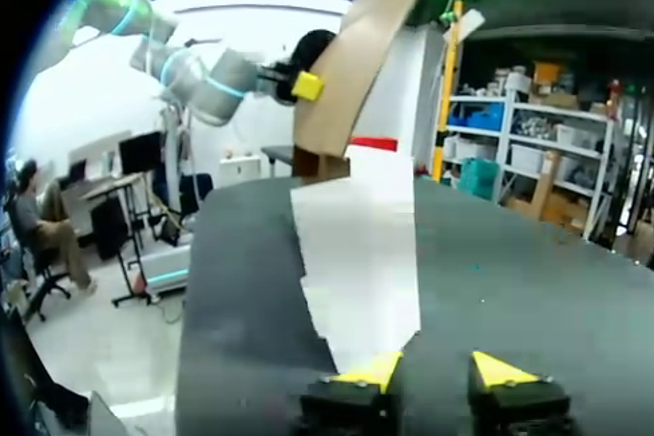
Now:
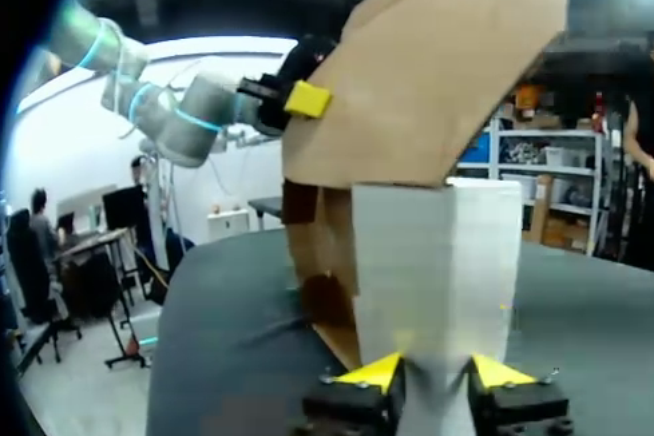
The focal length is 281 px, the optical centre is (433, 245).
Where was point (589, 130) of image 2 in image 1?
[602, 115]
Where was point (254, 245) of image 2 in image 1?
[269, 189]
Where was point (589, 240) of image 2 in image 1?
[587, 221]
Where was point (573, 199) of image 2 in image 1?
[577, 179]
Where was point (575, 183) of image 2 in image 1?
[582, 164]
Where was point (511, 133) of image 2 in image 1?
[526, 106]
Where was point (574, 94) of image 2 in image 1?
[593, 77]
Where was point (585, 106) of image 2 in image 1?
[603, 91]
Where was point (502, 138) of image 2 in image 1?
[516, 110]
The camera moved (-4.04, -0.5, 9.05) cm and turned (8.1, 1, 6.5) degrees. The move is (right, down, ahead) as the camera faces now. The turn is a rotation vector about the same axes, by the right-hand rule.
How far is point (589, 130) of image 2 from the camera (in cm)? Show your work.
In image 1: (602, 115)
Lens distortion: too large to triangulate
Depth by eye ≈ 207.1 cm
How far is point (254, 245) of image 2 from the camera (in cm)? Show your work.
In image 1: (269, 189)
Lens distortion: too large to triangulate
Depth by eye ≈ 54.3 cm
